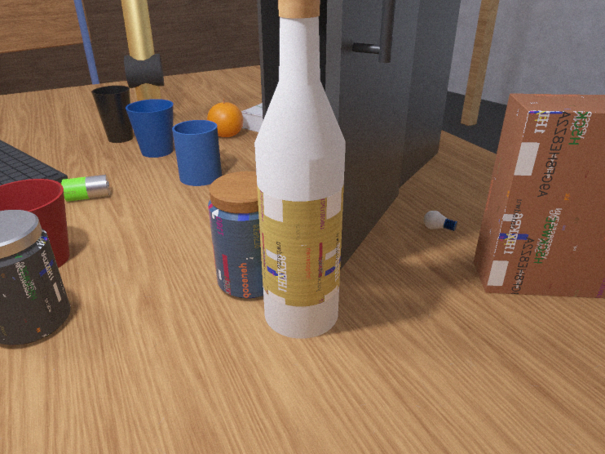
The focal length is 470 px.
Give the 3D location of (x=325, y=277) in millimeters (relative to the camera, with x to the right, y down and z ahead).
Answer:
(21, 45, 431)

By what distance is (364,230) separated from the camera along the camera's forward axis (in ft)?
1.965

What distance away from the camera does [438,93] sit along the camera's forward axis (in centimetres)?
76.5

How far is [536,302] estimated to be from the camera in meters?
0.504

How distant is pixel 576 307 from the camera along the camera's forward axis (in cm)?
49.7

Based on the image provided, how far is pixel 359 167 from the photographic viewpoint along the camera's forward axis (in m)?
0.522

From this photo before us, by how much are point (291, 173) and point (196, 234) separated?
0.289 meters

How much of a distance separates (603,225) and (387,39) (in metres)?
0.278

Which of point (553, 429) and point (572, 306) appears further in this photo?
point (572, 306)

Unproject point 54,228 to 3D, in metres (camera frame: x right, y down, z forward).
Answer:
(-0.280, 0.001, 0.532)

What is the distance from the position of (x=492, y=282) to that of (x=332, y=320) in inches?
7.17

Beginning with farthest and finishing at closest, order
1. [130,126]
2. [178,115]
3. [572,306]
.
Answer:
[178,115] → [130,126] → [572,306]

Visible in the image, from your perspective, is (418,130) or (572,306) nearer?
(572,306)

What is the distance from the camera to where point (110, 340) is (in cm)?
45.9

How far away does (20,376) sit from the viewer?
42.0 centimetres

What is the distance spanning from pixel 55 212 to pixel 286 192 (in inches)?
11.83

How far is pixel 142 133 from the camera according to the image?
0.817 metres

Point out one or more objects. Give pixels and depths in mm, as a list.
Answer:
- mug [197,152]: 718 mm
- bottle [300,181]: 373 mm
- jar [16,278]: 415 mm
- cup [152,126]: 808 mm
